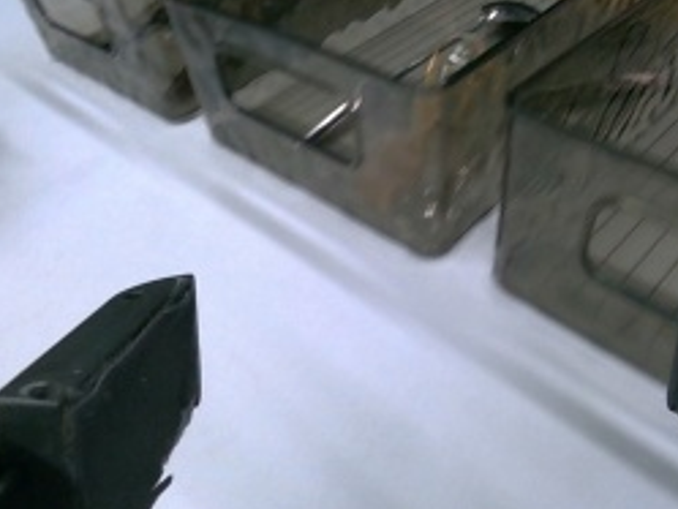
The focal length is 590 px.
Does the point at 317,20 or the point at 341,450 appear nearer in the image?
the point at 341,450

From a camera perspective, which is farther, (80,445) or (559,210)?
(559,210)

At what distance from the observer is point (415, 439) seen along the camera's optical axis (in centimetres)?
17.8

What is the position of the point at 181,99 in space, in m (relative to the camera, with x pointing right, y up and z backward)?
(-0.082, 0.081, -0.316)

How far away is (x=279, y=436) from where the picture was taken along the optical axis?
7.31 inches

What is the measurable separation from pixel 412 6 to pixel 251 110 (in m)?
0.170

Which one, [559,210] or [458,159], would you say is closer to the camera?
[559,210]

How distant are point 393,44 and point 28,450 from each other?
0.336 m

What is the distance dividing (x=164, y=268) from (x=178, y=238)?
0.058ft

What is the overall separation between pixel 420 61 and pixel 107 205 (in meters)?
0.187

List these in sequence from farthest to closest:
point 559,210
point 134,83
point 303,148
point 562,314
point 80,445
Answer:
1. point 134,83
2. point 303,148
3. point 562,314
4. point 559,210
5. point 80,445

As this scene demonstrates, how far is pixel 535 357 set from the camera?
0.192 metres

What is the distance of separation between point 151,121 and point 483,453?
250mm

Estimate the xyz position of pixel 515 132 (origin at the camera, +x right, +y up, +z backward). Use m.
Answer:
(0.051, 0.035, -0.167)

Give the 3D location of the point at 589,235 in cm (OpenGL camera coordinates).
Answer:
(7.2, 0.6, -16.7)

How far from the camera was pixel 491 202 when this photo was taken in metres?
0.240

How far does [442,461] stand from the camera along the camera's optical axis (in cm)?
17.2

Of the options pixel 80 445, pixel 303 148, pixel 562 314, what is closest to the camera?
pixel 80 445

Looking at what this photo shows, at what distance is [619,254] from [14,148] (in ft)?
1.005

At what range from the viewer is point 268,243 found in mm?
247

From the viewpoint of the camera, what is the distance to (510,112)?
0.547ft

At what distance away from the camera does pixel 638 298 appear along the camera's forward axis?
16.7cm

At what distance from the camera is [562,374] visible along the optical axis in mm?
186
